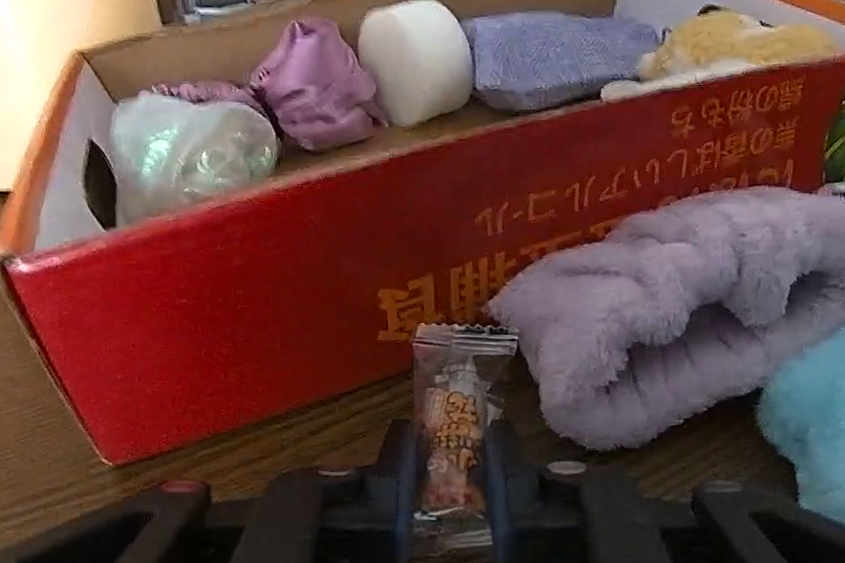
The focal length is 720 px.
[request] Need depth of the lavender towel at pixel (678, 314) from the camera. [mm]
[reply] 159
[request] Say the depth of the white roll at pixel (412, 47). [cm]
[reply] 31.9
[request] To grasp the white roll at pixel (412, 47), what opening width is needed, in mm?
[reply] 48
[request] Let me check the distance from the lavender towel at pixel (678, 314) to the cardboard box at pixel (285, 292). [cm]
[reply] 9.3
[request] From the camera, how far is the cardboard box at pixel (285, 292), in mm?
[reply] 171
